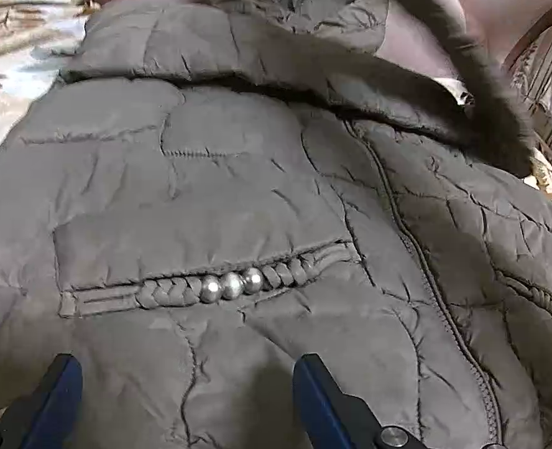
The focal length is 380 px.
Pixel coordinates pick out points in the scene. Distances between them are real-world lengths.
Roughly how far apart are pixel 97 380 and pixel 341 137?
25.3 cm

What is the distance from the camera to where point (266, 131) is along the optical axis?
0.26 m

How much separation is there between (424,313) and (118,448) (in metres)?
0.15

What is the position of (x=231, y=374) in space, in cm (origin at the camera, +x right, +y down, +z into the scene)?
(-1.5, 5.4, 13.1)

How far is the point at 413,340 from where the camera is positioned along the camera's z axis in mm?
157

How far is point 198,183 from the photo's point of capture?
0.20 metres

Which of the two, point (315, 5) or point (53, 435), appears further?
point (315, 5)

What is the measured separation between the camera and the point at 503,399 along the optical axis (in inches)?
6.03

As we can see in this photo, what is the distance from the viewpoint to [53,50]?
1.179ft

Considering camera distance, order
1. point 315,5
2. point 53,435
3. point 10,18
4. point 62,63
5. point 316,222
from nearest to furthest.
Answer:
point 53,435, point 316,222, point 62,63, point 10,18, point 315,5

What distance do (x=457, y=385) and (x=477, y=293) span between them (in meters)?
0.08

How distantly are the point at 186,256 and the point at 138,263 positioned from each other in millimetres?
20

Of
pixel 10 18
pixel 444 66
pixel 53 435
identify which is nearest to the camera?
pixel 53 435

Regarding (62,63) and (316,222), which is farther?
(62,63)

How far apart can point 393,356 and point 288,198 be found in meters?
0.10

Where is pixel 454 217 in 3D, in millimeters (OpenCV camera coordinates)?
(136, -8, 266)

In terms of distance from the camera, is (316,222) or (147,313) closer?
(147,313)

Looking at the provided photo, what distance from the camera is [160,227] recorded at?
6.50 inches

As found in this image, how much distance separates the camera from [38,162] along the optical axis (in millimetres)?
175

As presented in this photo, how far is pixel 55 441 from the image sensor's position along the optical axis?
7.1 centimetres

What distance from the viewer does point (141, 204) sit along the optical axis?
0.18 meters

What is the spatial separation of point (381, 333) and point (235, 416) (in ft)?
0.23

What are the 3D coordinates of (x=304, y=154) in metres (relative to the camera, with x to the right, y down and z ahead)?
(0.020, -0.047, 0.258)
